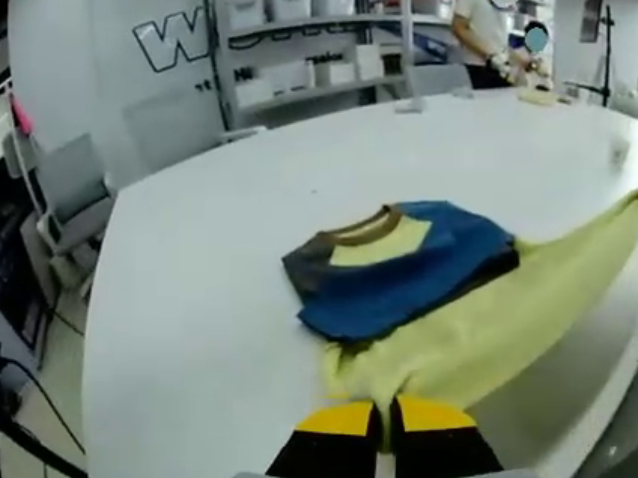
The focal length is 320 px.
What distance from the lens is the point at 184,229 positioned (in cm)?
60.1

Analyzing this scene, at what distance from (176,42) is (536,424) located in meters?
2.933

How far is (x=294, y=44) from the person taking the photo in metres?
2.527

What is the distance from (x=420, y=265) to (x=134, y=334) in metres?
0.399

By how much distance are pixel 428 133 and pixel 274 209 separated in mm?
536

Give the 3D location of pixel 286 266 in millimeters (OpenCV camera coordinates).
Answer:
(-44, 37, 426)

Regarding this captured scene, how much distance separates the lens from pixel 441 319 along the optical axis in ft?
0.948

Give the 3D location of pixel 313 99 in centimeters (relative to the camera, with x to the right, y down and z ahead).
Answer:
(-8.6, -124.9, 270.2)

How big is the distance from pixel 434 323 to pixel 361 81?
98.16 inches

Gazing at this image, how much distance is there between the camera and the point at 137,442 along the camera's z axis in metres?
0.250

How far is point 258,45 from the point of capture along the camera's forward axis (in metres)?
2.399

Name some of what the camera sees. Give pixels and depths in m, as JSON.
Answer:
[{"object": "partly folded garment", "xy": [396, 262], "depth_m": 0.364}, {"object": "white table", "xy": [193, 299], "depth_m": 0.424}, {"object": "person", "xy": [494, 21], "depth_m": 1.330}]

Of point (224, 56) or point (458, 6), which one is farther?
point (224, 56)

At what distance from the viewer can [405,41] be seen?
7.452ft

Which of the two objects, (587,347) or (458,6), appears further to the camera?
(458,6)

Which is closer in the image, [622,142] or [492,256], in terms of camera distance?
[492,256]

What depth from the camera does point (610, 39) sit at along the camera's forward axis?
110.7cm

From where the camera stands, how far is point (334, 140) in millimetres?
891
